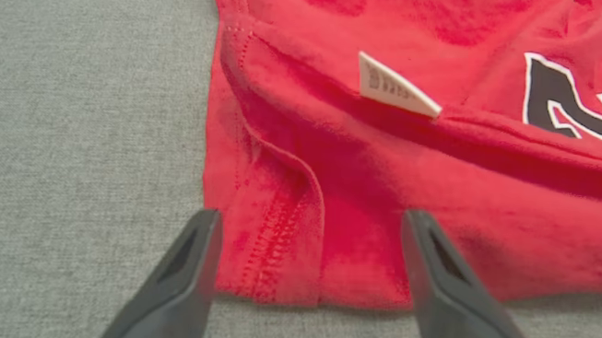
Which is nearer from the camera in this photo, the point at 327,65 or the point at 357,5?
the point at 327,65

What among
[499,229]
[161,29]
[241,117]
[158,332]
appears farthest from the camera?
[161,29]

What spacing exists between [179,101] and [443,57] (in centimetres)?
13.1

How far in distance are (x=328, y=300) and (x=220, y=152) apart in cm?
6.7

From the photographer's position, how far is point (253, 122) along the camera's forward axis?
15.6 centimetres

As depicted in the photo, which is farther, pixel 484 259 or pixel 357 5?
pixel 357 5

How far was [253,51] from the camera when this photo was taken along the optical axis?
0.156m

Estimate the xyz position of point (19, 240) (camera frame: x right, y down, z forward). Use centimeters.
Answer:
(-8.9, 2.3, 13.7)

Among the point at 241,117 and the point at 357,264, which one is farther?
the point at 241,117

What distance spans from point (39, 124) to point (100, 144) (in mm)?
29

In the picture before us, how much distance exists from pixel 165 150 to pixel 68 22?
0.375 feet

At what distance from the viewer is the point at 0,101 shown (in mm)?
182

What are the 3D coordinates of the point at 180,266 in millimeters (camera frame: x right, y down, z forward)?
(-24, 19, 88)

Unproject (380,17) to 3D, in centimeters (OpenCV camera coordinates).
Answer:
(4.2, -8.0, 24.6)

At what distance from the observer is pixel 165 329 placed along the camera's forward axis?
0.073 m

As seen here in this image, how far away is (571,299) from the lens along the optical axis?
0.464 feet

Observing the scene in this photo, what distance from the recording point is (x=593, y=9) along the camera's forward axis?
0.282 metres

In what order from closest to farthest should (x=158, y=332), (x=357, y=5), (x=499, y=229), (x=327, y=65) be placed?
(x=158, y=332), (x=499, y=229), (x=327, y=65), (x=357, y=5)

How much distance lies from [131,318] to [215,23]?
0.195 meters

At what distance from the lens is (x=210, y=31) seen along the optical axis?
232 mm

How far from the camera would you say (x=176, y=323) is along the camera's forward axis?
0.076m

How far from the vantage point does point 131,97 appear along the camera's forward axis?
18.9 centimetres
